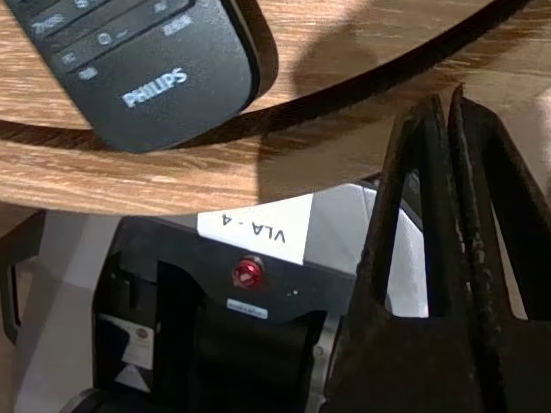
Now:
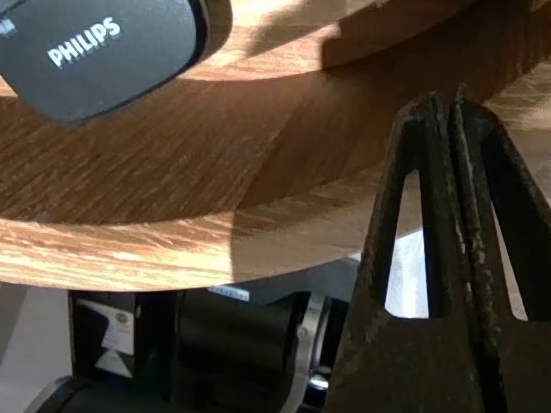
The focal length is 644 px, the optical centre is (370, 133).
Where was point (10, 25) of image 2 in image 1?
[93, 72]
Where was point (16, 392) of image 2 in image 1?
[40, 403]
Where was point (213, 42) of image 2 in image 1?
[264, 87]
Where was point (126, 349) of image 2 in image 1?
[145, 364]
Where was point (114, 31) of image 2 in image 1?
[181, 79]
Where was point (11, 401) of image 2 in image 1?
[35, 412]
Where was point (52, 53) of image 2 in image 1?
[127, 96]
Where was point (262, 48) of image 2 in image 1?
[303, 90]
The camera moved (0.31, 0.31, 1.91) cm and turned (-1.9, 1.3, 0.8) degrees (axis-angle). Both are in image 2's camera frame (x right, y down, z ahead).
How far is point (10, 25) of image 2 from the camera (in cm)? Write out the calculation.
Match in image 1: (93, 72)
Lens distortion: small
Without the rotation = (93, 72) rotated by (1.9, -1.3, -0.8) degrees = (73, 54)
Parallax in x = 73 − 10 = 63 px
Pixels from centre = 73 − 370 = -297 px
Depth = (focal length × move right − pixels from centre × move ahead) ÷ parallax = (644 × 0.31 − (-297) × 1.91) ÷ 63 = (199.64 − (-567.27)) ÷ 63 = 766.91 ÷ 63 = 12.2 cm
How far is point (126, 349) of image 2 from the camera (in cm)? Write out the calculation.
Match in image 1: (145, 364)
Lens distortion: small
Without the rotation = (145, 364) rotated by (1.9, -1.3, -0.8) degrees = (134, 345)
Parallax in x = 134 − 126 = 8 px, too small to triangulate
Depth ≈ 71.5 cm
